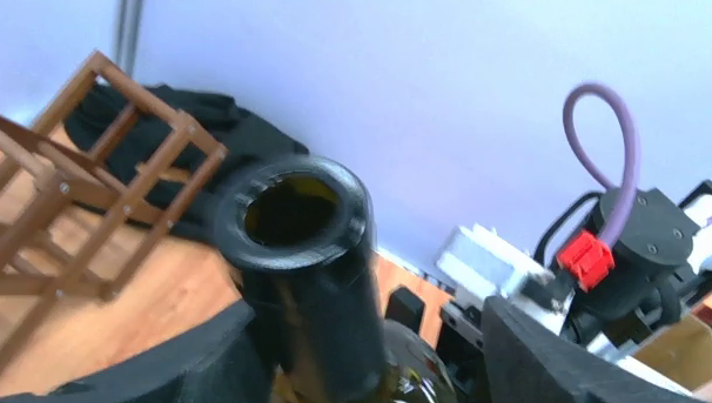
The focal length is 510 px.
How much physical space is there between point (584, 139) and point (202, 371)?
74.8 centimetres

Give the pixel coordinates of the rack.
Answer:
[19,217]

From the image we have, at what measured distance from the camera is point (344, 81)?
2.687ft

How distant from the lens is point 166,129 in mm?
786

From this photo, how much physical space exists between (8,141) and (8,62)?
37.5cm

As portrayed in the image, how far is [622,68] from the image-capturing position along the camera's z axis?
67.8 cm

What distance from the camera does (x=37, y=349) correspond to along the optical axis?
1.783ft

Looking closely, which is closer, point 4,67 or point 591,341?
point 591,341

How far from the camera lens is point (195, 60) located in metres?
0.886

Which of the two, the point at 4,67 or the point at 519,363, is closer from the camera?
the point at 519,363

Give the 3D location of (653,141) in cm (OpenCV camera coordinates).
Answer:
(42.9, -8.6, 71.0)

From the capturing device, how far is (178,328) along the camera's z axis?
625 millimetres

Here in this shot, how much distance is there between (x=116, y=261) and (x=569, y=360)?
0.668 m

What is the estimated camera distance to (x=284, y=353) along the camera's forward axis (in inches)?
4.44

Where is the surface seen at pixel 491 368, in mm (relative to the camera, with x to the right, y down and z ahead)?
(35, 44, 128)

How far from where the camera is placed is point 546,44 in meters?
0.694

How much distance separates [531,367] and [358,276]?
37 millimetres

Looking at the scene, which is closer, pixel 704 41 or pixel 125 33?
pixel 704 41
